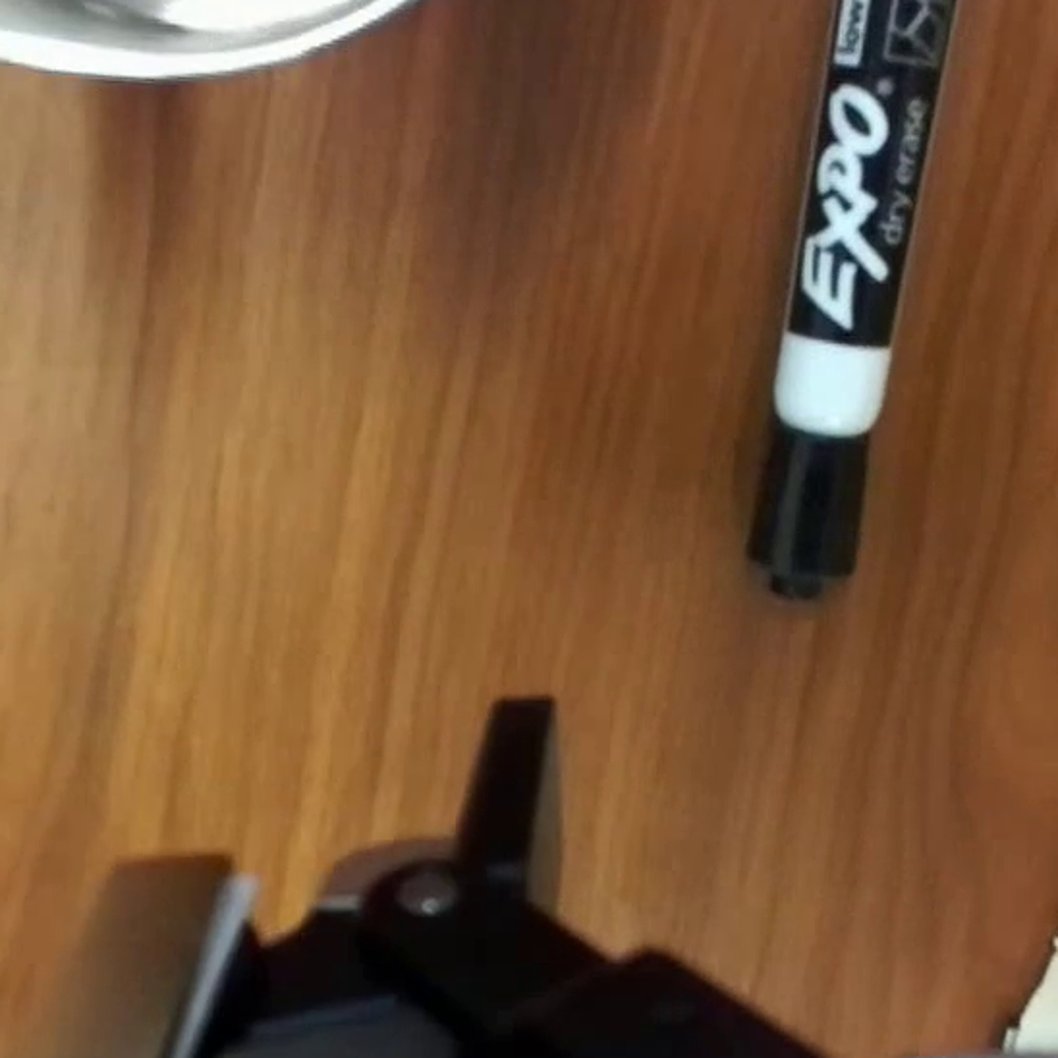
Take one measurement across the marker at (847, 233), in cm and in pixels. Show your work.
Physical size ≈ 1.6 cm
Edge pixels: (802, 226), (911, 244)
Size in the image = sqrt((911 - 802)^2 + (244 - 226)^2) = 110 px
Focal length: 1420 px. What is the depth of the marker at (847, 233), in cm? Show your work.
Distance from the camera = focal length * physical size / size in the image = 1420 * 1.6 / 110 = 20.7 cm
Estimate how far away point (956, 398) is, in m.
0.227
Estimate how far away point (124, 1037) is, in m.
0.095
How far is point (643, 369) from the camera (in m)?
0.218
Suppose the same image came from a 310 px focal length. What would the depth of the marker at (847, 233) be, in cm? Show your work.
Distance from the camera = focal length * physical size / size in the image = 310 * 1.6 / 110 = 4.5 cm
